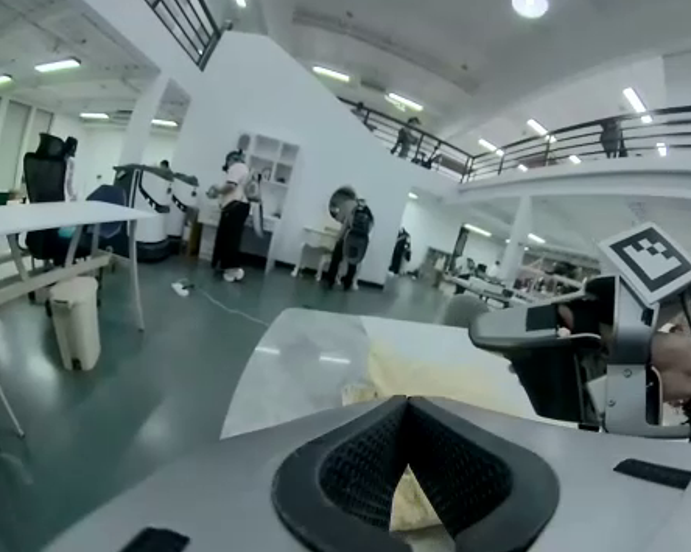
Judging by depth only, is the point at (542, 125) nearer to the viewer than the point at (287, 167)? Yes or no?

No.

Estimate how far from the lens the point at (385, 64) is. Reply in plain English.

5.60 m, roughly.

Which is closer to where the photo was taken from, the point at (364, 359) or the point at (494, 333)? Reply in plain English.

The point at (494, 333) is nearer the lens.

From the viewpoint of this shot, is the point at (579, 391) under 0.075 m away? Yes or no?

No.

